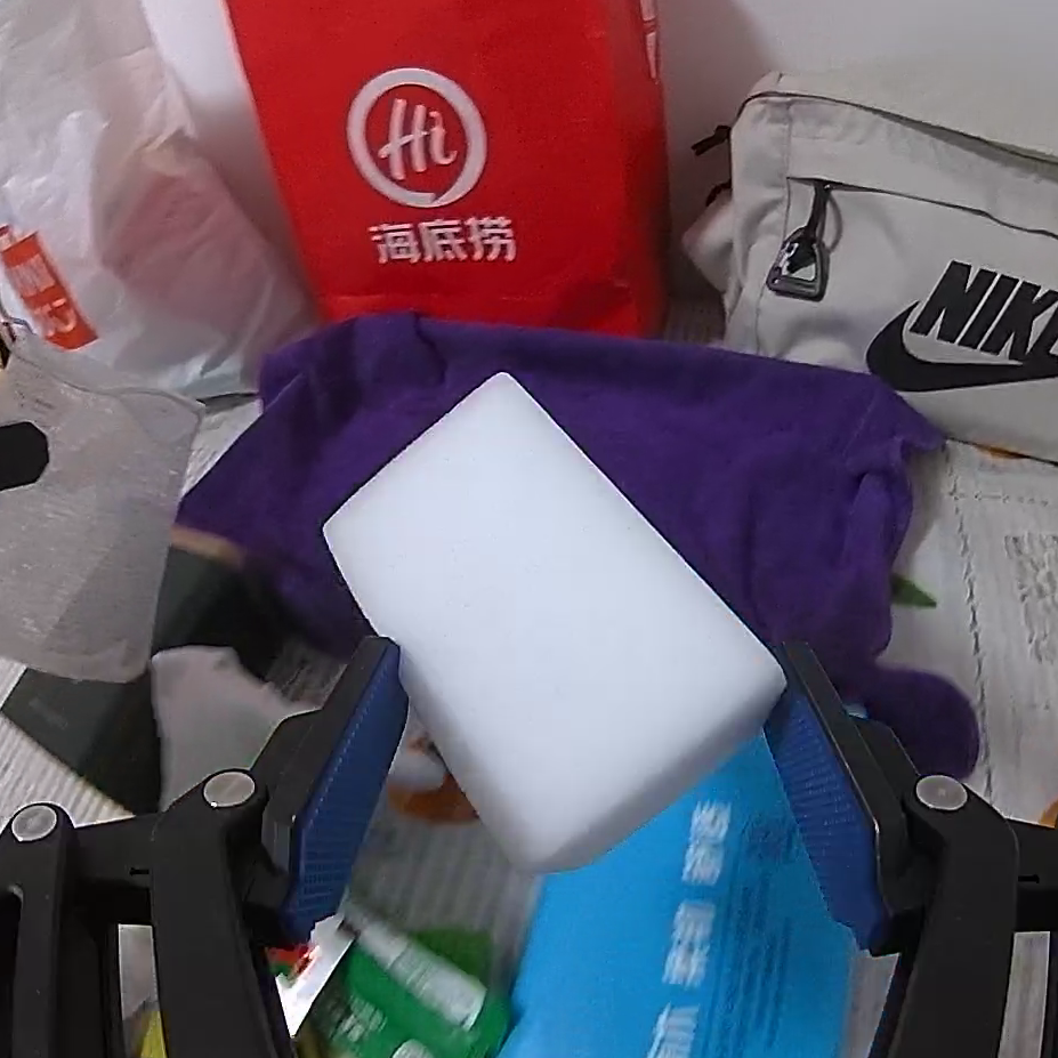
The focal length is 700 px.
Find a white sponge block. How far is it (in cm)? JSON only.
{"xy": [580, 677], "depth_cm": 10.0}
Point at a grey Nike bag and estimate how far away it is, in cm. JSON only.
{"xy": [1042, 275], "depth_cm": 28.4}
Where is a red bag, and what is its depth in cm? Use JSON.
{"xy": [459, 105], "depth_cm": 32.9}
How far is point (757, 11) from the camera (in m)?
0.37
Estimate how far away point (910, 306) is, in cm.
31.7
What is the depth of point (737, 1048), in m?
0.12
